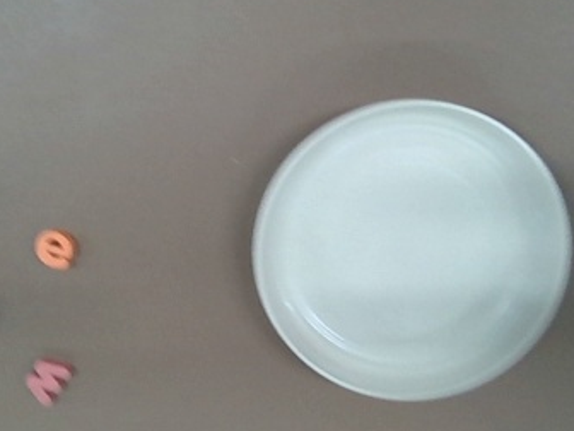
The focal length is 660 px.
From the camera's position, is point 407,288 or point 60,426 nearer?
point 407,288

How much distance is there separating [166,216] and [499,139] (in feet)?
0.73

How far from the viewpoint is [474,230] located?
438mm

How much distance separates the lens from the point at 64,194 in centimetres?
45.1

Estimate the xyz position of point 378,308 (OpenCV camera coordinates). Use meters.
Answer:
(0.062, 0.064, 0.454)

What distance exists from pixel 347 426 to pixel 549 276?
0.579 ft

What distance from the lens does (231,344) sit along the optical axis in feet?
1.54

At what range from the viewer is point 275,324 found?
43.8cm

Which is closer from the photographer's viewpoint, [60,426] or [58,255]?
[58,255]

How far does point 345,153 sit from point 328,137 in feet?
0.06

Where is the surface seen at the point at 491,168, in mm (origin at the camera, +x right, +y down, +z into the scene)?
(129, -30, 423)

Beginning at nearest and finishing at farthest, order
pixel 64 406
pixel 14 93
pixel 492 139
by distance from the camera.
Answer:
pixel 492 139
pixel 14 93
pixel 64 406

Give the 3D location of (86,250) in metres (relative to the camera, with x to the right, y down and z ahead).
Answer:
(-0.141, 0.025, 0.460)

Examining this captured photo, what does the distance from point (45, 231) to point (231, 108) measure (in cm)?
15.8

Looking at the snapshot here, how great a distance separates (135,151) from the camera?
0.44 meters

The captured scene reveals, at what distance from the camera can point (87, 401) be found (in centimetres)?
48.6

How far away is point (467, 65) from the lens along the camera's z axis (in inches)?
16.54

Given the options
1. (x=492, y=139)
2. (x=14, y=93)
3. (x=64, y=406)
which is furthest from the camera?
(x=64, y=406)

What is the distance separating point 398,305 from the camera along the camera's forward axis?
1.486ft

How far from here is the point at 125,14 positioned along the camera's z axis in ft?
1.39

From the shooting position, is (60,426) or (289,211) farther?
(60,426)

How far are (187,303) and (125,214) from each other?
2.98 inches

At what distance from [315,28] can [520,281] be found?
212mm
